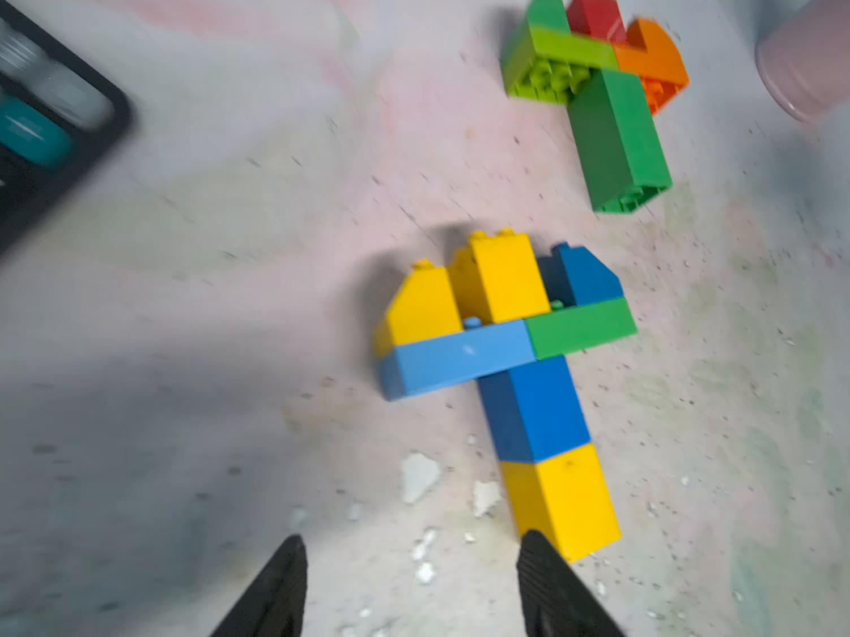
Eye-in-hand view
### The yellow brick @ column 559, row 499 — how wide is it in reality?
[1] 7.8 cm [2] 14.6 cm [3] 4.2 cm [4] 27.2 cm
3

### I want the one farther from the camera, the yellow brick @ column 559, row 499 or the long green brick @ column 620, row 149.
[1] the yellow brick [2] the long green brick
2

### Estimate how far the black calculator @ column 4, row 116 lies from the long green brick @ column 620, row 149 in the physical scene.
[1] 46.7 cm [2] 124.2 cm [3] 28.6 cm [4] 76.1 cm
3

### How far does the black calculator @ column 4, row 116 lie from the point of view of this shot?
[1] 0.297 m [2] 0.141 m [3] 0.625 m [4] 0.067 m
2

